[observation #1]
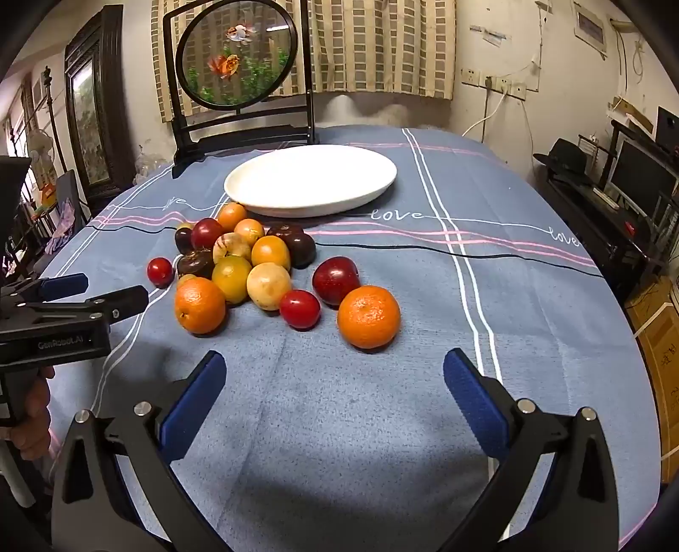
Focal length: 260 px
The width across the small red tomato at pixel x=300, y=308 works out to 3.1 centimeters.
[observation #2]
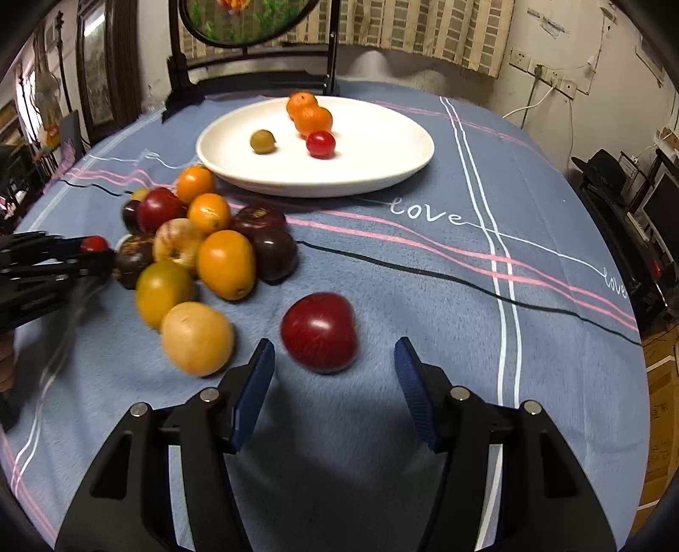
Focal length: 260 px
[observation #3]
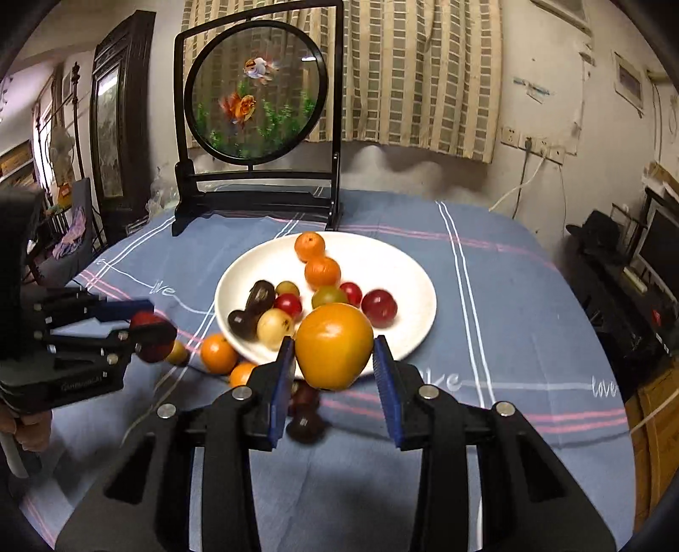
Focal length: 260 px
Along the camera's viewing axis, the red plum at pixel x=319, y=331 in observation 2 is 11.1 centimeters out.
